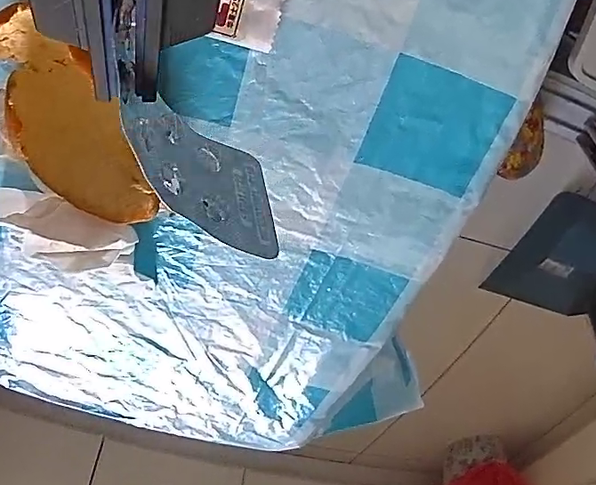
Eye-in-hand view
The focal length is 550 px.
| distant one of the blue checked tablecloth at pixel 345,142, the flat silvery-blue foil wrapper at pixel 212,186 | the blue checked tablecloth |
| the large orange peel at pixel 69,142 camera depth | 20.5 cm |
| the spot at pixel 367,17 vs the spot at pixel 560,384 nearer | the spot at pixel 367,17 |
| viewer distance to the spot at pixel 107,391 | 38.6 cm |
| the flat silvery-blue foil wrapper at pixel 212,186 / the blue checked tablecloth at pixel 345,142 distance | 10.4 cm |
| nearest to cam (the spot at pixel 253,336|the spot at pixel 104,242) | the spot at pixel 104,242 |
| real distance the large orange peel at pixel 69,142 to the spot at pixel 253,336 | 16.9 cm |
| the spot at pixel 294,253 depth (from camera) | 27.8 cm |
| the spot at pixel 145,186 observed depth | 21.7 cm |
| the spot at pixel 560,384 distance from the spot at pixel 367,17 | 120.9 cm |
